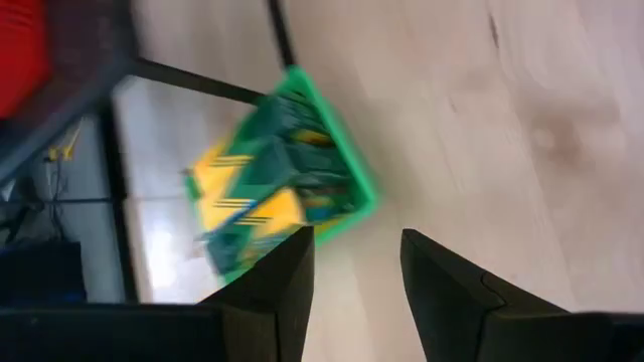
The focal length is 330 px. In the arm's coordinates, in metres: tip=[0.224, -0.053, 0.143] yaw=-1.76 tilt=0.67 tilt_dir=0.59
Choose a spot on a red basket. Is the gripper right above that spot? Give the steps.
Red basket: at (23, 41)
Spot straight below the gripper: (437, 229)
Offset right in the image ≈ -0.206 m
Offset up in the image ≈ 0.115 m
Image right, in the arm's axes = (cos(yaw), sin(yaw)) = (cos(-1.76), sin(-1.76)) = (-0.188, -0.982)
Image up, in the arm's axes = (-sin(yaw), cos(yaw)) = (0.982, -0.188)
Move = offset right * image right + offset up * image up = -0.206 * (-0.188, -0.982) + 0.115 * (0.982, -0.188) = (0.152, 0.181) m
New position = tip + move = (0.224, -0.053) + (0.152, 0.181) = (0.376, 0.128) m
Distance to move = sqrt(0.152^2 + 0.181^2) = 0.236 m
Lined up (within 0.02 m)? 0.236 >= 0.02, so no
